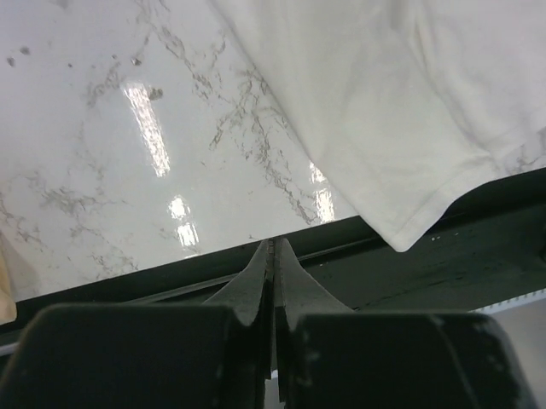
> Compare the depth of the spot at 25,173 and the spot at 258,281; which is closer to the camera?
spot at 258,281
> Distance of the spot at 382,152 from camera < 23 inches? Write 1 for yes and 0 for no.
1
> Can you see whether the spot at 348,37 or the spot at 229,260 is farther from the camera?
spot at 229,260
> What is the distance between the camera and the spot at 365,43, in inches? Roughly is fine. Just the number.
10
